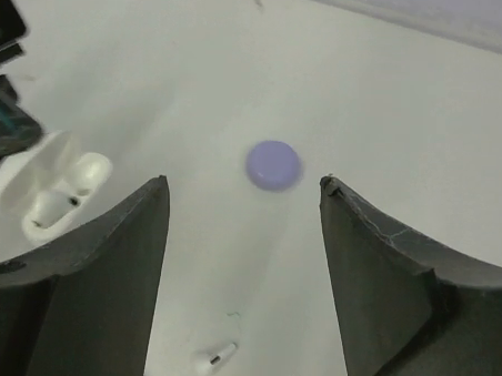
After mirroring the image left-to-right, is the case at (x=50, y=191) on the right or left side?
(A) right
(B) left
Answer: (A)
Dragging the case at (x=50, y=191) to the right in the image: toward the centre or away from the centre?
(A) toward the centre
(B) away from the centre
Answer: (A)
